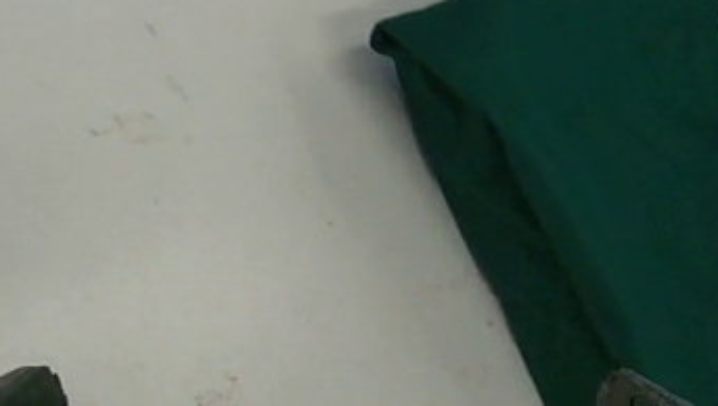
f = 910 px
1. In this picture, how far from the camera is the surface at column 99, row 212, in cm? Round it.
About 43 cm from the camera.
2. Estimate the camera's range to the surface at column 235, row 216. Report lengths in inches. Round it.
Around 19 in.
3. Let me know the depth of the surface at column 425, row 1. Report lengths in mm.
It's roughly 611 mm from the lens.
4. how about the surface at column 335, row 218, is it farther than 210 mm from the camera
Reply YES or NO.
YES
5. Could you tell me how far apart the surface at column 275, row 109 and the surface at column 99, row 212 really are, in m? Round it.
~0.12 m
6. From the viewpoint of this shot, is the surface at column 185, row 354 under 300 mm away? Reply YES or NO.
NO
